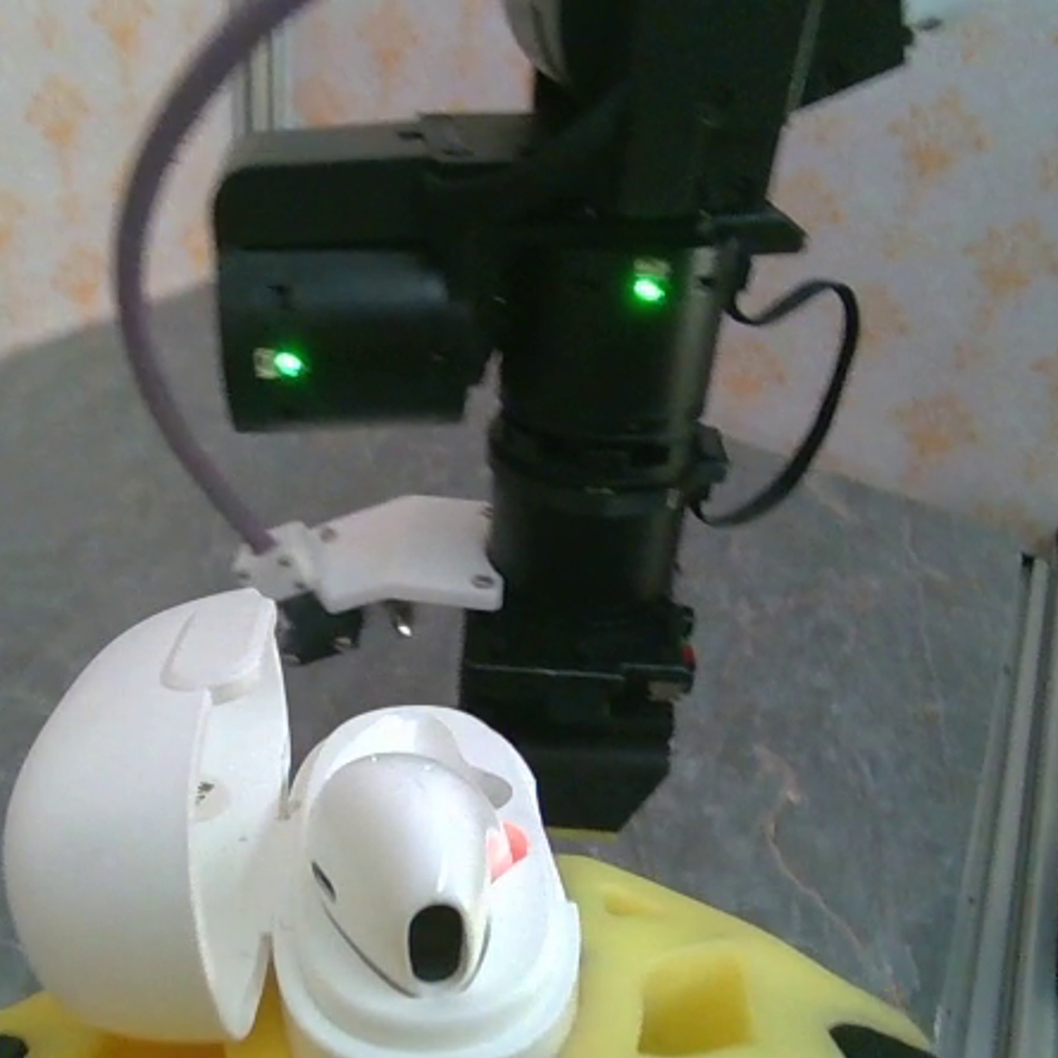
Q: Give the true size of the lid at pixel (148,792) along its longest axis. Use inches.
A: 1.2 inches.
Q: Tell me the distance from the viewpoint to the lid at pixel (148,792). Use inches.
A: 2.2 inches.
